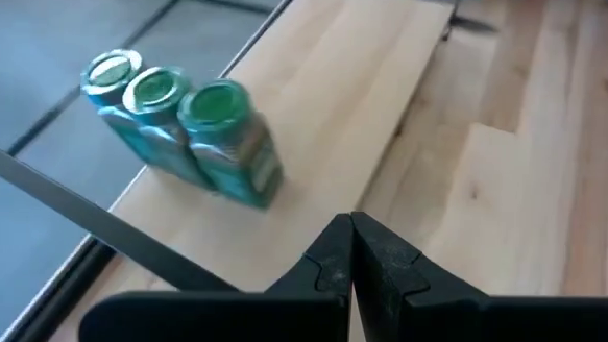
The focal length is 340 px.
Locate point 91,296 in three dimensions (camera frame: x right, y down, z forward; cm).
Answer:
(-19.5, 11.5, 31.5)

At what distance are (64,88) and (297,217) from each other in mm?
2066

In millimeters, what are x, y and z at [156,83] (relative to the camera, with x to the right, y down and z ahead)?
(-97, -58, 225)

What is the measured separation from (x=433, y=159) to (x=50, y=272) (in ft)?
1.250

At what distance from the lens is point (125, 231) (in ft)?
0.452

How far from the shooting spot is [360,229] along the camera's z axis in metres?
0.088

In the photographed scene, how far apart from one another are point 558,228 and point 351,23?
0.307 m

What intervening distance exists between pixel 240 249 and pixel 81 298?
0.552ft

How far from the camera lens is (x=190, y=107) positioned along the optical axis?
0.211 metres

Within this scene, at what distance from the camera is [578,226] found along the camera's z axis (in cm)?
28.6

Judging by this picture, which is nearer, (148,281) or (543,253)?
(543,253)

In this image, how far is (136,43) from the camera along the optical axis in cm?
197.4

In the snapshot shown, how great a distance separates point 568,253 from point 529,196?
0.188ft

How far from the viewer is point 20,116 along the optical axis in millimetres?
1750

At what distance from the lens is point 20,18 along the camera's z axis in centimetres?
227.7

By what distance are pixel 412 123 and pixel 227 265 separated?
0.796 feet

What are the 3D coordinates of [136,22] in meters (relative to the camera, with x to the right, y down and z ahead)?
(-1.031, -0.914, 2.091)

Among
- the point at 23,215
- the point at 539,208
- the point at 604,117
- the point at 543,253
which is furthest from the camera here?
the point at 23,215

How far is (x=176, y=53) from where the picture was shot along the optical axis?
1862mm

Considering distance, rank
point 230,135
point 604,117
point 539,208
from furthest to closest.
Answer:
1. point 604,117
2. point 539,208
3. point 230,135

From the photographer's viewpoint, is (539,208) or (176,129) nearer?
(176,129)

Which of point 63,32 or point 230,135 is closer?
point 230,135

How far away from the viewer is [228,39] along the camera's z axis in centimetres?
186.5
